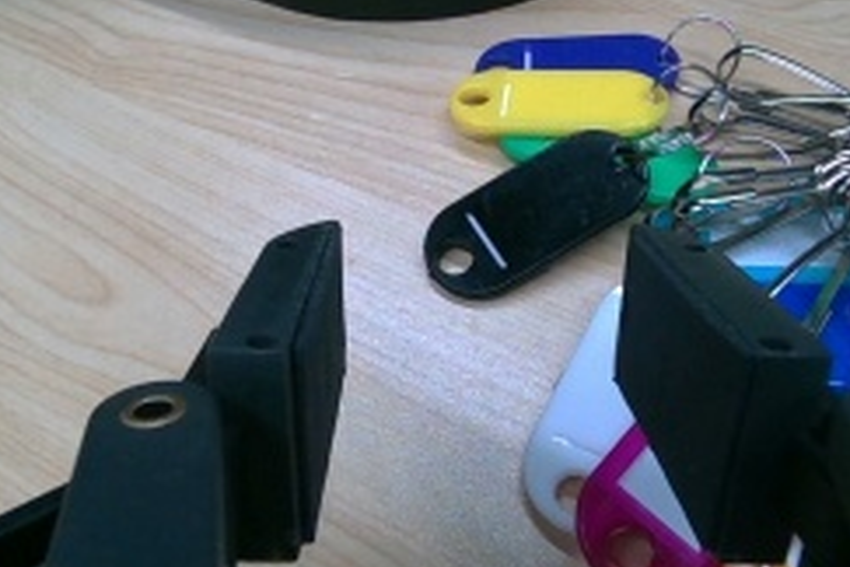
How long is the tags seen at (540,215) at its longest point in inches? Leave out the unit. 1.8
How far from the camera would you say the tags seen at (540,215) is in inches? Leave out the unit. 5.8
